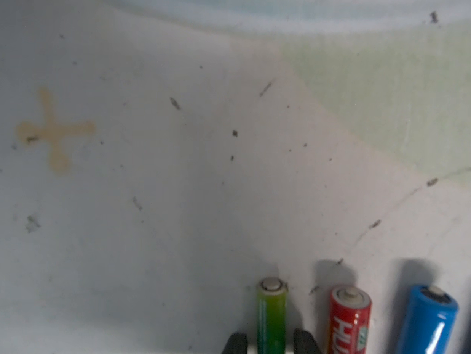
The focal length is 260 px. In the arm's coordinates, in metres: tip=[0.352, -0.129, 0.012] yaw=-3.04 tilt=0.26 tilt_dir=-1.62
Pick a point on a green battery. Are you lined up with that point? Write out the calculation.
Green battery: at (271, 319)
Where the gripper would land: (271, 333)
Gap right in the image ≈ -0.001 m
Gap up in the image ≈ 0.012 m
Image right, in the arm's axes = (cos(yaw), sin(yaw)) = (cos(-3.04), sin(-3.04)) = (-0.995, -0.101)
Image up, in the arm's axes = (-sin(yaw), cos(yaw)) = (0.101, -0.995)
Move = gap right * image right + gap up * image up = -0.001 * (-0.995, -0.101) + 0.012 * (0.101, -0.995) = (0.002, -0.012) m
Target = tip + move = (0.352, -0.129) + (0.002, -0.012) = (0.354, -0.141) m
Length of the move = sqrt(0.002^2 + (-0.012)^2) = 0.012 m
Lined up (within 0.02 m)? 0.012 < 0.02, so yes
